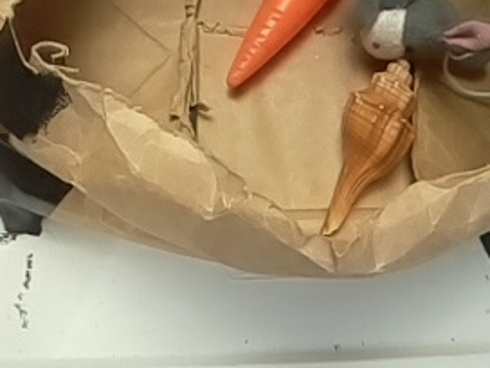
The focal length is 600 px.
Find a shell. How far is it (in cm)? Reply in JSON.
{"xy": [379, 134], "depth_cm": 25.5}
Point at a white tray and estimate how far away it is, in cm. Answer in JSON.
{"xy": [71, 323], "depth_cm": 28.2}
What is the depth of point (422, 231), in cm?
16.7
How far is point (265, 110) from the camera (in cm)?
28.4
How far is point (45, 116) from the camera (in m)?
0.17
